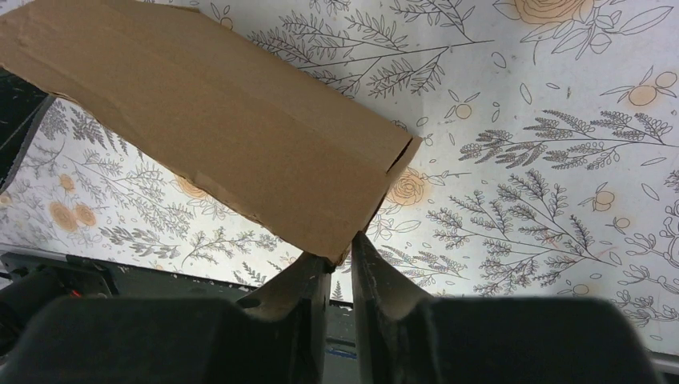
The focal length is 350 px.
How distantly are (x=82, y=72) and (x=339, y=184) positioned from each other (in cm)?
11.9

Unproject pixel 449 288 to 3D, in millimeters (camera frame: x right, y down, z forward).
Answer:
(83, 72, 270)

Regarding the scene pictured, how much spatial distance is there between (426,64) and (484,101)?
0.041m

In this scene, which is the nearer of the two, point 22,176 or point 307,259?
point 307,259

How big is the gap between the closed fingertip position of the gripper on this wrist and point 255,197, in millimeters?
42

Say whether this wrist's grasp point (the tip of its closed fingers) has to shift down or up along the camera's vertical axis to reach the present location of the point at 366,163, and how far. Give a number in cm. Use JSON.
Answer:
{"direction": "up", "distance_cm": 3.1}

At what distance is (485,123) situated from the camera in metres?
0.211

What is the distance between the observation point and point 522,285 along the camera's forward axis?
248 millimetres

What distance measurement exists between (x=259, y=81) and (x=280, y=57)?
7.7cm

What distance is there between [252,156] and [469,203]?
0.160 metres

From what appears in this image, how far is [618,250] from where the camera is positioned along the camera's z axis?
0.712 feet

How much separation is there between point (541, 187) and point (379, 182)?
13.7 cm

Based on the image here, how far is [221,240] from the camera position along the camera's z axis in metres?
0.329

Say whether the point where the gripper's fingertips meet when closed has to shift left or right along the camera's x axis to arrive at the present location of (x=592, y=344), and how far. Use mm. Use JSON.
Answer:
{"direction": "right", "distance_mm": 23}

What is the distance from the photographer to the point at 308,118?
153 mm

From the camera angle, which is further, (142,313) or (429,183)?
(429,183)

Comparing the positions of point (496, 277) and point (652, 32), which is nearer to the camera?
point (652, 32)

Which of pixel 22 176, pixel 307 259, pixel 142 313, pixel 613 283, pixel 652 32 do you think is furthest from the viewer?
pixel 22 176

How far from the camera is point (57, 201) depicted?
0.389 metres

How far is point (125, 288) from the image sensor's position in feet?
1.373

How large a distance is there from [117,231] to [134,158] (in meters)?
0.107

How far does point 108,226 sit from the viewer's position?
0.377 metres

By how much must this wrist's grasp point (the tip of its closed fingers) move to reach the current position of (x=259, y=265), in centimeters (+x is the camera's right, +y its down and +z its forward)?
(-7.7, 4.7, 17.7)

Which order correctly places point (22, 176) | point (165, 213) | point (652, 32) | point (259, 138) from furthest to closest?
point (22, 176)
point (165, 213)
point (652, 32)
point (259, 138)

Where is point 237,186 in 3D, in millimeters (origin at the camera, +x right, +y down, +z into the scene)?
(-39, -4, 128)

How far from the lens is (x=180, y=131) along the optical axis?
0.445 ft

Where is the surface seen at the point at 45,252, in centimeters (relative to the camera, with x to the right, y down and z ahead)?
(-38.8, 7.4, 44.7)
